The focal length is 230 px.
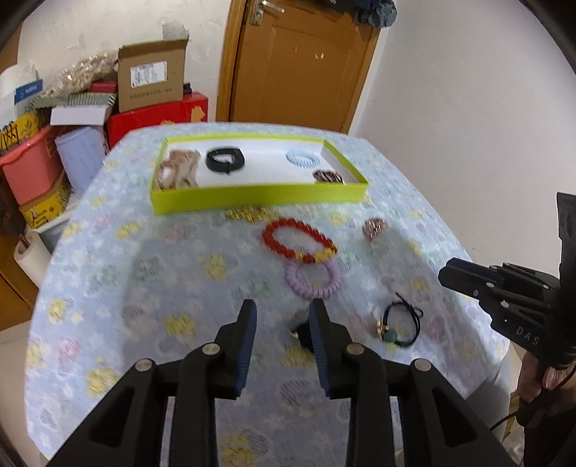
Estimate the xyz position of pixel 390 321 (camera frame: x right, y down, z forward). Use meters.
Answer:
(0.099, 0.082, 0.191)

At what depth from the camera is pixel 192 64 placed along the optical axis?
700mm

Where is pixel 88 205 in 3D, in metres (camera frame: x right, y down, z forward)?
(-0.262, -0.042, 0.214)

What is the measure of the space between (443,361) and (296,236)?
211 millimetres

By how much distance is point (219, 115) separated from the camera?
93.5 cm

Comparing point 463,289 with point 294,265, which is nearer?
point 463,289

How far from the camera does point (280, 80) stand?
93.3 centimetres

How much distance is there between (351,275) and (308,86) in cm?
117.3

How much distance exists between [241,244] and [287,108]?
3.607 feet

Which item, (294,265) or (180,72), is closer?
(294,265)

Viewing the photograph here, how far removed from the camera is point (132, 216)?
0.22 metres

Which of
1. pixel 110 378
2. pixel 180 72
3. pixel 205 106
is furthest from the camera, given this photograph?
pixel 205 106

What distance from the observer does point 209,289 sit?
18.0 cm

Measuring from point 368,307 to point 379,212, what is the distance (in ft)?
0.54

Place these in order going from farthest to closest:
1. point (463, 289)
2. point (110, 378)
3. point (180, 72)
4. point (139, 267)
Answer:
point (180, 72) > point (139, 267) > point (463, 289) > point (110, 378)

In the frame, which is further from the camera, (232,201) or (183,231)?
(232,201)

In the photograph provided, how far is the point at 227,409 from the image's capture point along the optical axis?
0.377 feet

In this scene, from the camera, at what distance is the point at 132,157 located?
0.31m

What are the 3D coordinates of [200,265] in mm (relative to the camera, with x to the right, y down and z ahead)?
(-79, 29, 194)

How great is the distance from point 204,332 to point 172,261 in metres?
0.08

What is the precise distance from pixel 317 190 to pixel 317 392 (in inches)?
8.71

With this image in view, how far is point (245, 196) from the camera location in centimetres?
25.1

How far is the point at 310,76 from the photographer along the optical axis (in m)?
1.00
